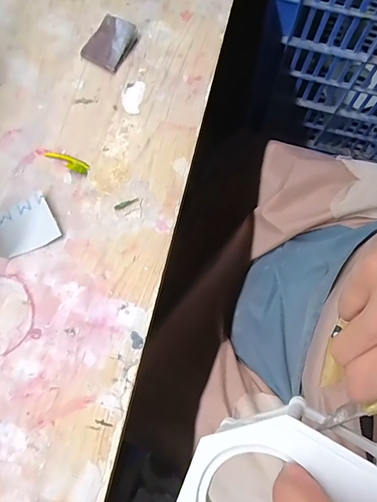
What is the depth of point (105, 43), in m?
0.342
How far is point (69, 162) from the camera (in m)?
0.322
